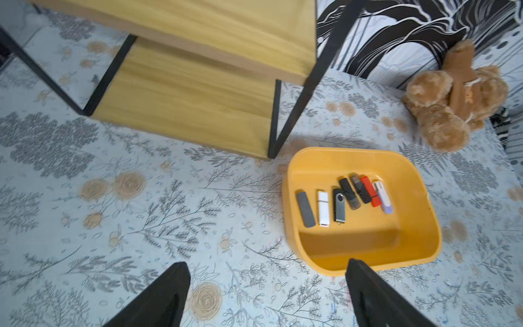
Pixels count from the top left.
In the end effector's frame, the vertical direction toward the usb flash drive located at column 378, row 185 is down.
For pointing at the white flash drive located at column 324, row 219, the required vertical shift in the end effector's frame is down.
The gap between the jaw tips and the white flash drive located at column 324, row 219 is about 9.1 inches.
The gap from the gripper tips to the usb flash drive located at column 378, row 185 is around 13.4 inches.
